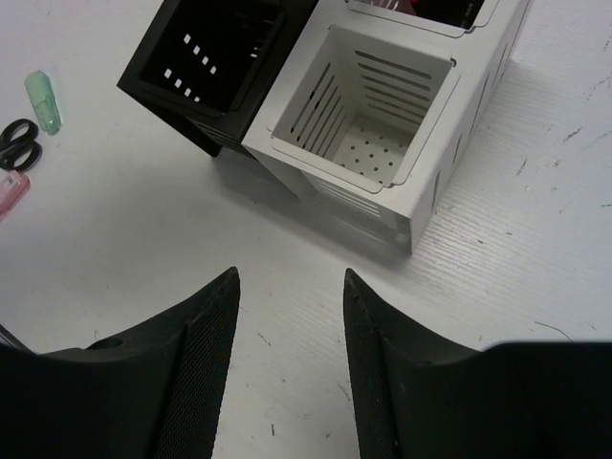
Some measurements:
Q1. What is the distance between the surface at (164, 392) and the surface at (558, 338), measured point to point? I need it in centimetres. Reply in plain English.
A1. Straight-line distance, the surface at (164, 392) to the surface at (558, 338): 29.0cm.

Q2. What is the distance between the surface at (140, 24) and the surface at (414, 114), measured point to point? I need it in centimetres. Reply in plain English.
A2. Straight-line distance, the surface at (140, 24) to the surface at (414, 114): 35.8cm.

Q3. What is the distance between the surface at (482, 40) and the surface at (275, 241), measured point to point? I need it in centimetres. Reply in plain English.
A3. Straight-line distance, the surface at (482, 40) to the surface at (275, 241): 21.8cm.

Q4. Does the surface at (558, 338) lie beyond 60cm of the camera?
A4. nope

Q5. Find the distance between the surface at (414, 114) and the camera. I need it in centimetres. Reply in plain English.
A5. The range from the camera to the surface at (414, 114) is 26.5cm.

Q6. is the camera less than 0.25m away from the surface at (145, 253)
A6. nope

